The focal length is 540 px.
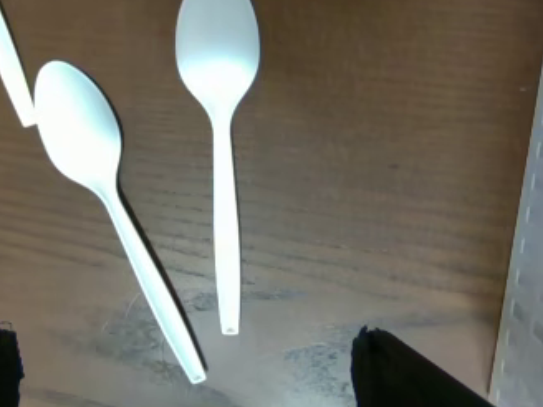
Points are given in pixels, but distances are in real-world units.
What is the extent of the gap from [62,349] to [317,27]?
0.652ft

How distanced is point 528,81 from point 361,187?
0.082 m

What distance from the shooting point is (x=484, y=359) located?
0.880 ft

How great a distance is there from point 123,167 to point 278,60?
3.43 inches

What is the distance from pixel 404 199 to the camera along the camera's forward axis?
254 millimetres

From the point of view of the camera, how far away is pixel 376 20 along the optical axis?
0.239 meters

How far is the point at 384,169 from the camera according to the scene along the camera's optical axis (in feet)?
0.823

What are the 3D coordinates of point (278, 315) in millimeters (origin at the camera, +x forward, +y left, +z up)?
(262, -2, -52)

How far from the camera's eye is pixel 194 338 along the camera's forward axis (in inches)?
10.37

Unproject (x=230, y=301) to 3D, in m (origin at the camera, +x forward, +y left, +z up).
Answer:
(0.260, 0.020, -0.047)

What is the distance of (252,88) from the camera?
0.796ft

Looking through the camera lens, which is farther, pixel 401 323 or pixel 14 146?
pixel 401 323

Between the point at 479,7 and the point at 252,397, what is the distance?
8.06 inches

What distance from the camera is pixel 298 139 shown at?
9.74 inches

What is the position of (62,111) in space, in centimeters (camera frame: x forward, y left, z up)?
(24.0, 9.9, 4.3)

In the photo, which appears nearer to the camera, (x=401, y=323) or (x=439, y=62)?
(x=439, y=62)

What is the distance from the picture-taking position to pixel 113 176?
0.246 meters

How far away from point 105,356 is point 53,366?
0.028 meters

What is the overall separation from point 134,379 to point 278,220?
10.8 centimetres

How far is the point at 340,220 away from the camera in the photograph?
255 millimetres
